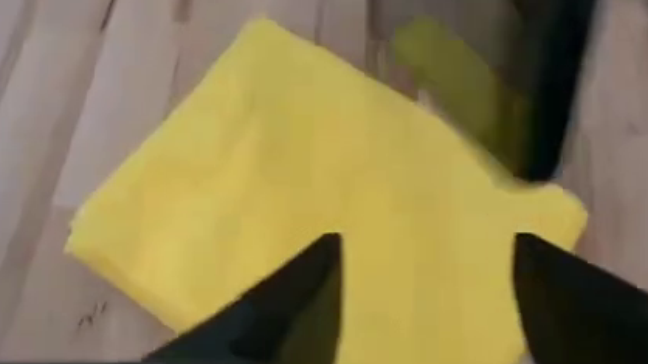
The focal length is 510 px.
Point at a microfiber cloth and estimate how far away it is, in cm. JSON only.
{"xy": [293, 155], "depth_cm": 24.6}
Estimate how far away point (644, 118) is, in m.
0.278
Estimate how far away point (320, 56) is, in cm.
26.8
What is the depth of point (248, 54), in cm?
26.6
